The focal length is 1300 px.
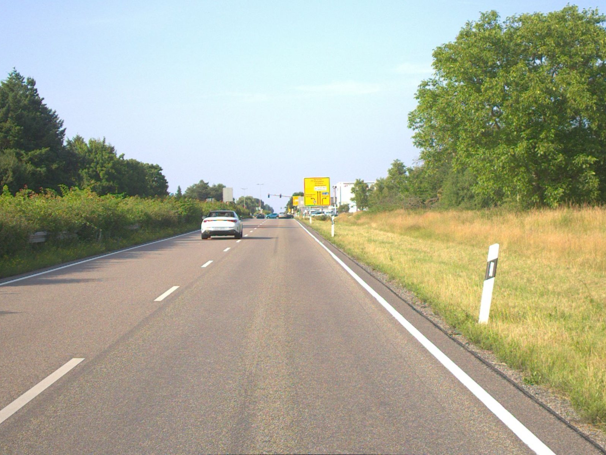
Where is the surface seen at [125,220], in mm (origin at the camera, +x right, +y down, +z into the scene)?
(-6706, -250, 48932)

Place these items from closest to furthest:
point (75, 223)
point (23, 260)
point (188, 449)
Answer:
point (188, 449), point (23, 260), point (75, 223)

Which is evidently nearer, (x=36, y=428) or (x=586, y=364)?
(x=36, y=428)

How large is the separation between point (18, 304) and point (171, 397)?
33.1 ft

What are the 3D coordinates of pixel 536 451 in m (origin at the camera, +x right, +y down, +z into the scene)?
(1.46, 1.39, 8.11)

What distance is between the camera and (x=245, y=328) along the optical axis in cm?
1614

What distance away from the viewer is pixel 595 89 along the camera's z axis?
5667 centimetres

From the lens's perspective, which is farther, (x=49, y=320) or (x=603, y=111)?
(x=603, y=111)

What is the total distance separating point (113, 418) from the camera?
9246mm

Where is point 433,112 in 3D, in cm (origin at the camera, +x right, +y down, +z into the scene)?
(613, -537, 6093)

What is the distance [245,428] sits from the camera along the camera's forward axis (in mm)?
9005

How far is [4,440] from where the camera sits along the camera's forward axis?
8429mm

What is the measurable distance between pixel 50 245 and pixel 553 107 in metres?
27.9

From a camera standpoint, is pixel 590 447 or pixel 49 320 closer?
pixel 590 447

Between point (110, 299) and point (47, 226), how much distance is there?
15.4 m

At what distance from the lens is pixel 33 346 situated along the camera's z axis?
14076mm

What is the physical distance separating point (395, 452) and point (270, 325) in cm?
850

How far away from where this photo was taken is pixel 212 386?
36.2ft

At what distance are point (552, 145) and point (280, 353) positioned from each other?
46389 mm

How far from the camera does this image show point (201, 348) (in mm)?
13967

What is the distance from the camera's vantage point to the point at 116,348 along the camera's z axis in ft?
45.5

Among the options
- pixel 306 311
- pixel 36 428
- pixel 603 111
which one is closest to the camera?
pixel 36 428

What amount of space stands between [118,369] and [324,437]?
3995 millimetres
